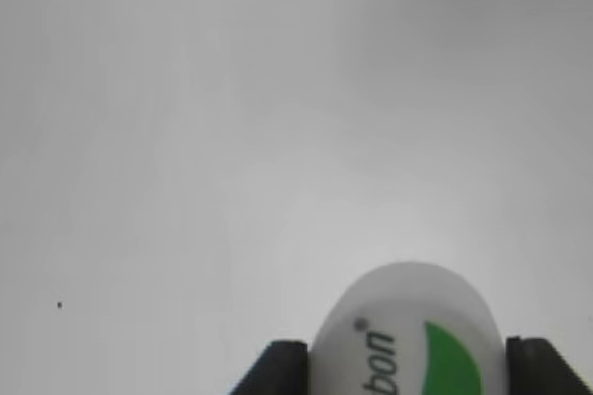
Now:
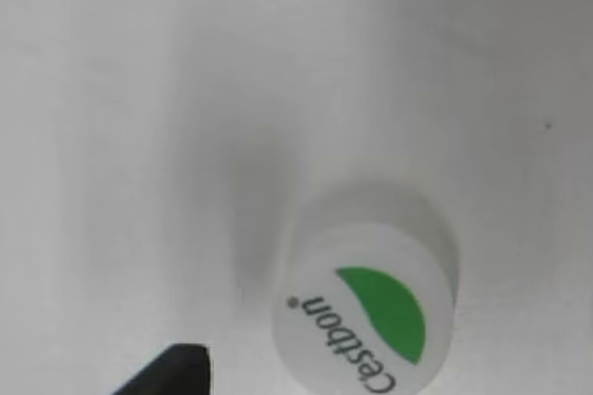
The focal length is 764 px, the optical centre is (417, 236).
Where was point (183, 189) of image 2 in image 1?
[286, 133]
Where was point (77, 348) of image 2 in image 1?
[219, 230]
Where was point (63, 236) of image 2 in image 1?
[215, 161]
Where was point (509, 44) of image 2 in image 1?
[474, 49]
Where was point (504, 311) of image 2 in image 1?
[473, 205]
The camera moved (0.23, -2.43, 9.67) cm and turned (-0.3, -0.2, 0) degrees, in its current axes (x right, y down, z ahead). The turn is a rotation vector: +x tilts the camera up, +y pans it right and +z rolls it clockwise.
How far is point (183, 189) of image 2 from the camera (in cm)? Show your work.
Same point in image 1: (286, 133)
Lens distortion: small
Without the rotation = (286, 133) rotated by (0.3, 0.2, 0) degrees = (289, 129)
Parallax in x = 289 - 183 = 106 px
Pixels from centre = 289 - 417 = -128 px
Depth = (focal length · move right - pixels from centre · move ahead) / parallax = (764 · 0.23 - (-128) · 9.67) / 106 = (175.72 - (-1237.76)) / 106 = 1413.48 / 106 = 13.3 cm
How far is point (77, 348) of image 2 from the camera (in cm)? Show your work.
Same point in image 1: (219, 230)
Lens distortion: small
Without the rotation = (219, 230) rotated by (0.3, 0.2, 0) degrees = (222, 226)
Parallax in x = 222 - 77 = 145 px
Pixels from centre = 222 - 417 = -195 px
Depth = (focal length · move right - pixels from centre · move ahead) / parallax = (764 · 0.23 - (-195) · 9.67) / 145 = (175.72 - (-1885.65)) / 145 = 2061.37 / 145 = 14.2 cm
